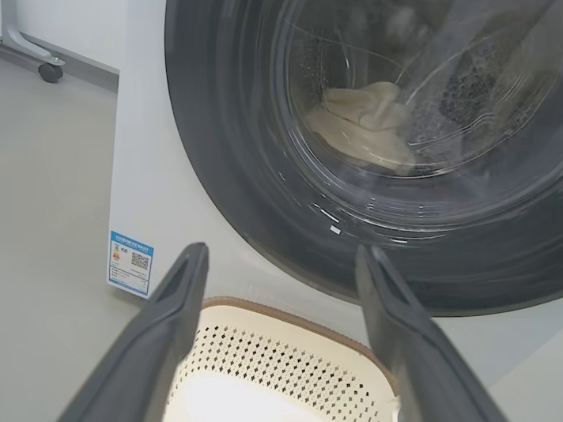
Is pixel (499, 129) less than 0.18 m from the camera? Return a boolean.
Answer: False
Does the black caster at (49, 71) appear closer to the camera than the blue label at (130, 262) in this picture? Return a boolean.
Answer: False
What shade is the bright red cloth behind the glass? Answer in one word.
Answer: Cream
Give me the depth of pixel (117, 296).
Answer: The camera is 0.643 m from pixel (117, 296).
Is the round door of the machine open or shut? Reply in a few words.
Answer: It is shut.
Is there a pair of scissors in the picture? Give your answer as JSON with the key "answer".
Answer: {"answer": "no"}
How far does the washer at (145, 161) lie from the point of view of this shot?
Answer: Its depth is about 0.467 m.
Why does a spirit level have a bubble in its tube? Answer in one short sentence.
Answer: The bubble sits in the middle of the tube when the surface is level.
